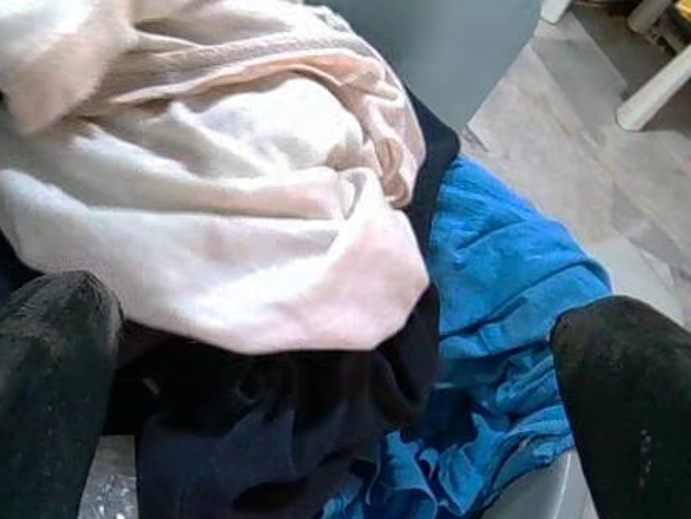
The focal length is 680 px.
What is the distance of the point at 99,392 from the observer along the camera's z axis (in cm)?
9.2

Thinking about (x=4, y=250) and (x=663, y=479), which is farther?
(x=4, y=250)

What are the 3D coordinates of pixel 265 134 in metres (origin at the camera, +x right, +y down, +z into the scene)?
(-0.021, -0.033, 0.182)

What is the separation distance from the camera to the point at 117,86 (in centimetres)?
17.8

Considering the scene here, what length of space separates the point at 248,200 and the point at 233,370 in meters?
0.048

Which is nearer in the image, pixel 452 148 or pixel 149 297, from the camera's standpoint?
pixel 149 297

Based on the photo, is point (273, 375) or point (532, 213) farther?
point (532, 213)

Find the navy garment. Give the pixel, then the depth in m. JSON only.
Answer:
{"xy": [255, 449], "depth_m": 0.185}

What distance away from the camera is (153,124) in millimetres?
177

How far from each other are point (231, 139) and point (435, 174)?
164 millimetres

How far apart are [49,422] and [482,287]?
23.8 centimetres

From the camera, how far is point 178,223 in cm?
16.8

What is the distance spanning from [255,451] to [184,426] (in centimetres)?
2.0

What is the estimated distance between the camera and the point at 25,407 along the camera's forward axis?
0.067m

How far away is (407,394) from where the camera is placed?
22.4 centimetres

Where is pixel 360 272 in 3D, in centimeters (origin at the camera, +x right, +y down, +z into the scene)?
(0.4, 0.4, 18.5)

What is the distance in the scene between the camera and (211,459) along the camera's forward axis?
0.581 ft

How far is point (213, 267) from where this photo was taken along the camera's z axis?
0.169m
